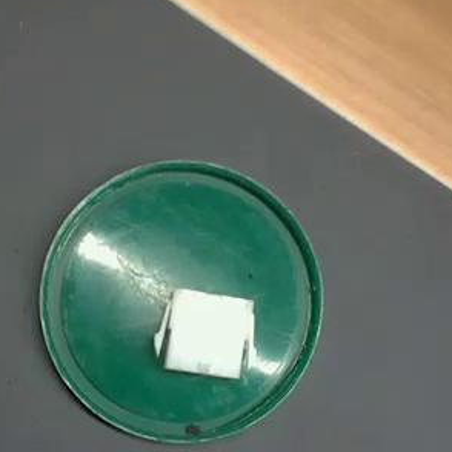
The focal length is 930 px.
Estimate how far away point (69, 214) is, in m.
0.289
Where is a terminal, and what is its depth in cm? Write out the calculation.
Location: (203, 332)
Edges: (160, 327), (253, 342)
Size in the image = √((253 - 160)² + (342 - 327)²) = 94 px
Actual size ≈ 2.9 cm
Distance from the camera = focal length × actual size / size in the image = 930 × 2.9 / 94 = 28.7 cm
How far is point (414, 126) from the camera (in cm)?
32.8
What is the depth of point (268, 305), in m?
0.303
